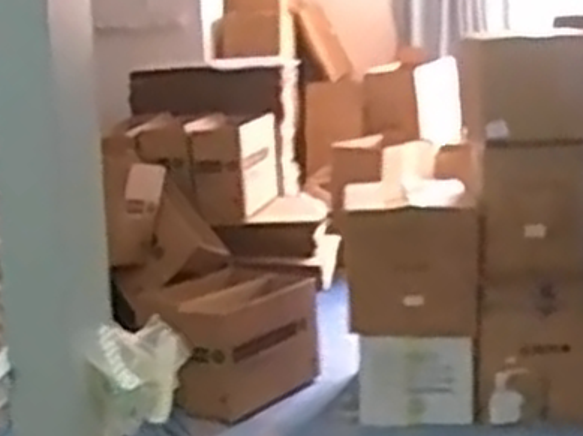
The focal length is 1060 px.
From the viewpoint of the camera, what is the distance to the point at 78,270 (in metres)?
0.645

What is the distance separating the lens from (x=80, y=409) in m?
0.660

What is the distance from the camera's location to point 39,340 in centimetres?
63.7

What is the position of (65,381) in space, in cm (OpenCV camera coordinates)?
(-14.0, 10.1, 64.9)

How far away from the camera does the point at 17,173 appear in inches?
23.95

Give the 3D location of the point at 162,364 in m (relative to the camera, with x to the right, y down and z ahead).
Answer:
(-0.082, 0.093, 0.668)

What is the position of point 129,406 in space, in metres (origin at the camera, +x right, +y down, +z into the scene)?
(-0.102, 0.119, 0.666)

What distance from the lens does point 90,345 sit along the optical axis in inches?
25.45

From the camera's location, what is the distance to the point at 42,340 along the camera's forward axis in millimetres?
637

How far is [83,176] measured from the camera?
63.0cm

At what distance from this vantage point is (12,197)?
61.2 cm

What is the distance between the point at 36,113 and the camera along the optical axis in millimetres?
599
